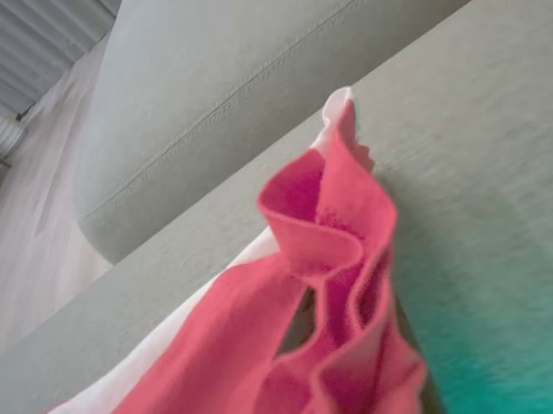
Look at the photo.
Determine the distance from pixel (102,36) to pixel (65,94). (Unit: metres) Digits only. Answer: 0.72
Looking at this photo, is pixel (50,301) or pixel (102,36) farther from where the picture was taken? Answer: pixel (102,36)
How far off is pixel (188,170) from whoever took this picture (metres)? Digits only. Answer: 0.41
Could you estimate how far pixel (114,52) is from the camera (metres)? Digits only. Answer: 0.65
Straight-line distance, pixel (188,170) to pixel (82,36) (metres)? Digits only. Answer: 3.52
Tell me if pixel (50,193) is nearer to the camera than 1 meter. Answer yes or no. Answer: no
Tell me the distance from the camera to pixel (65,94). (Unit: metres) Digits only. Answer: 2.91
